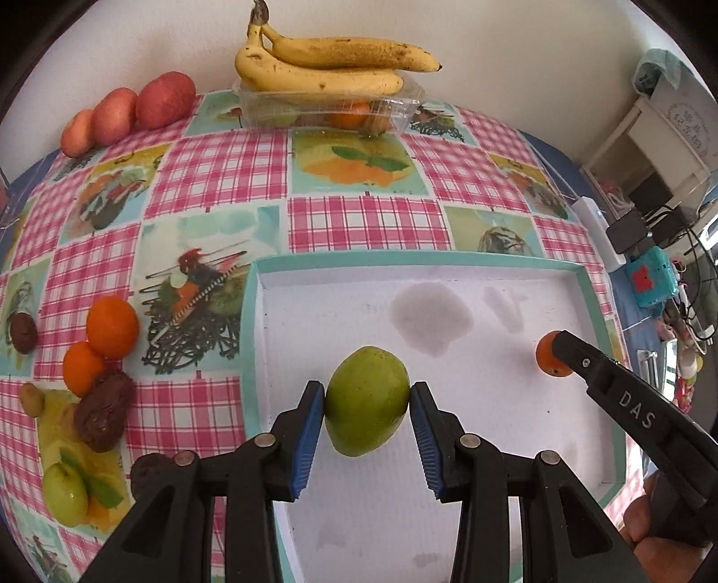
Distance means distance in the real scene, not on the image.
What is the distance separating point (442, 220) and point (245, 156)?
180mm

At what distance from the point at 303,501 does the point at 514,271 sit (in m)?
0.22

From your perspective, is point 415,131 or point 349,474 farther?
point 415,131

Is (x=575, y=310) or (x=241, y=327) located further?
(x=575, y=310)

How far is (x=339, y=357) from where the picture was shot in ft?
0.52

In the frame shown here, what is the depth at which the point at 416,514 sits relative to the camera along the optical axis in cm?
13.2

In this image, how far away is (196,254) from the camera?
161 mm

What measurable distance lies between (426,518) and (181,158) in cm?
34.6

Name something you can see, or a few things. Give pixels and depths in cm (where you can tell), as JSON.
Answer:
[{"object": "clear plastic box", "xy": [328, 112]}, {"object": "green pear", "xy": [366, 406], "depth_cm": 10.5}, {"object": "green apple", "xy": [65, 493]}]

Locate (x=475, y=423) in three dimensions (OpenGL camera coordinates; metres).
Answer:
(0.073, -0.070, -0.160)

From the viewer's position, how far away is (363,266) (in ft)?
0.54

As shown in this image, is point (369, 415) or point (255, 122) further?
point (255, 122)

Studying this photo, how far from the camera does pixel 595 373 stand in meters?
0.11

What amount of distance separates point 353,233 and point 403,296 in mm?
57

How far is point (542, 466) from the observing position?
2.24 inches

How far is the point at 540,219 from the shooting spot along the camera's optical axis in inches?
9.68

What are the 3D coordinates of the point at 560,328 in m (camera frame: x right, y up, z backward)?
(0.181, -0.011, -0.207)

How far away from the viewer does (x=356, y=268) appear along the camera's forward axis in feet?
0.54
